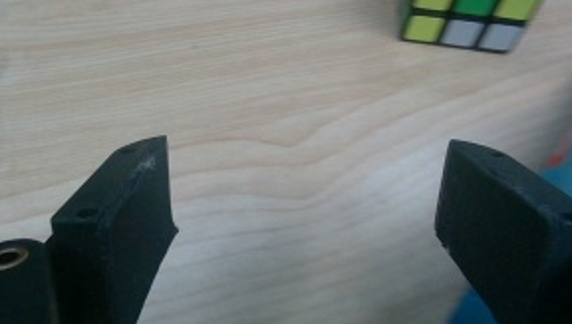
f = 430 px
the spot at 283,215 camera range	16.4 cm
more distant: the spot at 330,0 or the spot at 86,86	The spot at 330,0
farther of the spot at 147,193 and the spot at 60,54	The spot at 60,54
